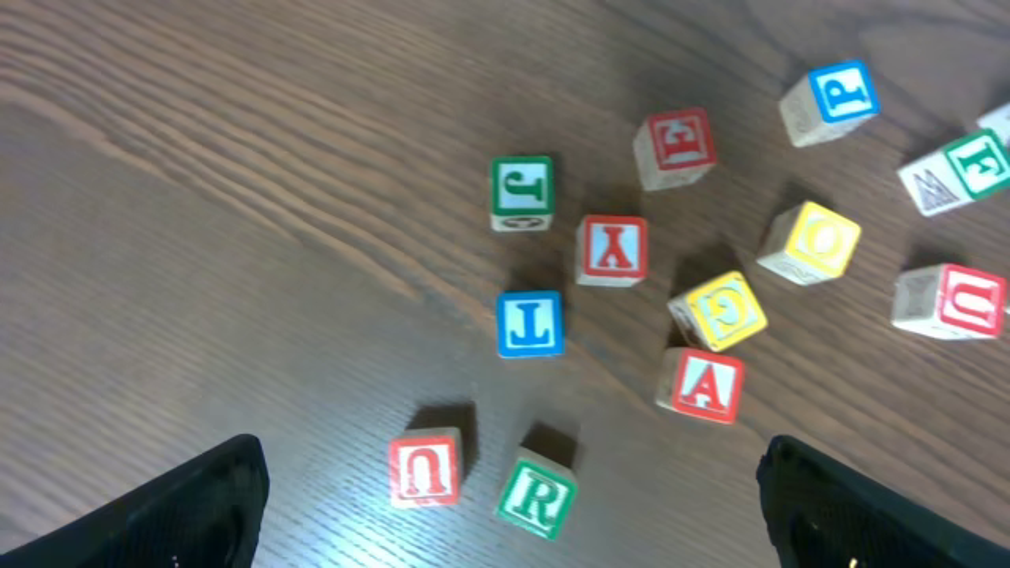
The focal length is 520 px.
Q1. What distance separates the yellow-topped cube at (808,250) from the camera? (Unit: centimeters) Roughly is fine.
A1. Measured from the camera, the yellow-topped cube at (808,250) is 25 cm away.

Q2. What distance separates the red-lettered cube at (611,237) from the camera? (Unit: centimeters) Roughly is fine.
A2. Measured from the camera, the red-lettered cube at (611,237) is 25 cm away.

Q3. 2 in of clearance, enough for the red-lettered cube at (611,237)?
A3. yes

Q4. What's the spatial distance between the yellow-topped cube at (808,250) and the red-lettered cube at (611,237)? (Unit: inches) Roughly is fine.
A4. In the real scene, the yellow-topped cube at (808,250) and the red-lettered cube at (611,237) are separated by 4 in, point to point.

